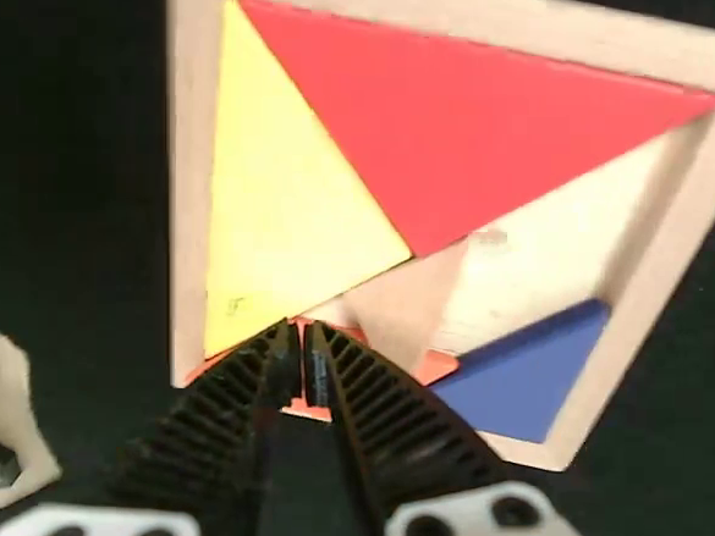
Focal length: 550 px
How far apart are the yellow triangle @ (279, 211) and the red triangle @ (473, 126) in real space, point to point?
5.0 centimetres
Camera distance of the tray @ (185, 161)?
13.0 centimetres
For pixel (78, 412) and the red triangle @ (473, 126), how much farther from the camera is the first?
6.4 centimetres
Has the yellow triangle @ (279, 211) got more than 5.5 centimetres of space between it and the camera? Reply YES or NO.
YES
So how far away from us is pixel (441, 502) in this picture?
7.9 centimetres
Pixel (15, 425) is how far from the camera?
18.9 centimetres
